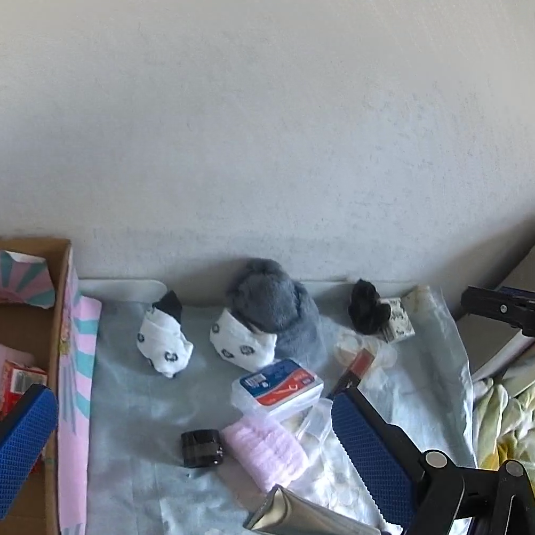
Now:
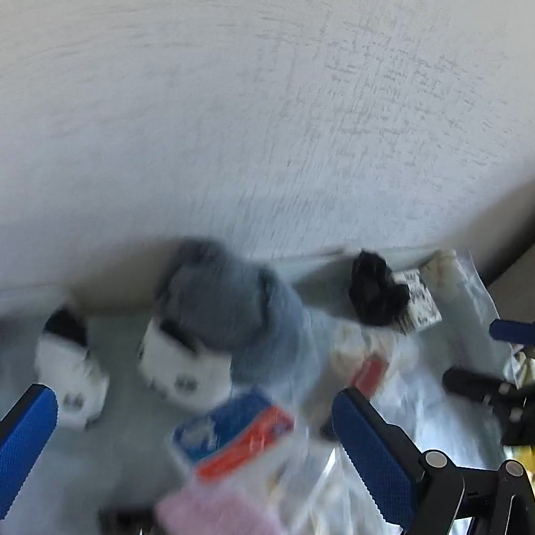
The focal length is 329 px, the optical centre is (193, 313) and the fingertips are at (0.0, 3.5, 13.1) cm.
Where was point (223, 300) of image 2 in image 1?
[277, 298]
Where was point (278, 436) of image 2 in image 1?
[305, 385]
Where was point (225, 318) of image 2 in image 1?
[277, 309]
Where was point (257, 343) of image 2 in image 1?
[293, 327]
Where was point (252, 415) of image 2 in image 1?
[288, 372]
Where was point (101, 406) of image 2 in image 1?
[186, 363]
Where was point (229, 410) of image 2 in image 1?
[273, 369]
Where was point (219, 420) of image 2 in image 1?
[267, 374]
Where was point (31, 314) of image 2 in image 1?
[134, 299]
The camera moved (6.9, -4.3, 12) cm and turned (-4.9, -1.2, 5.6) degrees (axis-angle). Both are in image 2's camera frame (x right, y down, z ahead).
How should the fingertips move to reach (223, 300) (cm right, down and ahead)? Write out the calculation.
Match in image 1: (277, 298)
Lens distortion: small
Without the rotation = (277, 298) rotated by (4.9, 1.2, -5.6) degrees = (282, 261)
Shift in x = 282 - 223 = 59 px
Pixels from centre = 282 - 193 = 89 px
Depth = (focal length * move right - pixels from centre * move ahead) / shift = (329 * 6.9 - 89 * 12) / 59 = (2270.1 - 1068) / 59 = 1202.1 / 59 = 20.4 cm
Right of the camera = (x - centre x) * depth / focal length = (223 - 193) * 20.4 / 329 = 1.9 cm
Down from the camera = (y - centre y) * depth / focal length = (300 - 313) * 20.4 / 329 = -0.8 cm
From the fingertips = (right, down, depth) - fingertips = (1.9, -0.8, 20.4) - (0.0, 3.5, 13.1) = (1.9, -4.3, 7.3) cm
Between the fingers? no
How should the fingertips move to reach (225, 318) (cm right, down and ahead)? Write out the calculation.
Match in image 1: (277, 309)
Lens distortion: small
Without the rotation = (277, 309) rotated by (4.9, 1.2, -5.6) degrees = (283, 272)
Shift in x = 283 - 225 = 58 px
Pixels from centre = 283 - 193 = 90 px
Depth = (focal length * move right - pixels from centre * move ahead) / shift = (329 * 6.9 - 90 * 12) / 58 = (2270.1 - 1080) / 58 = 1190.1 / 58 = 20.5 cm
Right of the camera = (x - centre x) * depth / focal length = (225 - 193) * 20.5 / 329 = 2.0 cm
Down from the camera = (y - centre y) * depth / focal length = (318 - 313) * 20.5 / 329 = 0.3 cm
From the fingertips = (right, down, depth) - fingertips = (2.0, 0.3, 20.5) - (0.0, 3.5, 13.1) = (2.0, -3.2, 7.4) cm
Between the fingers? no
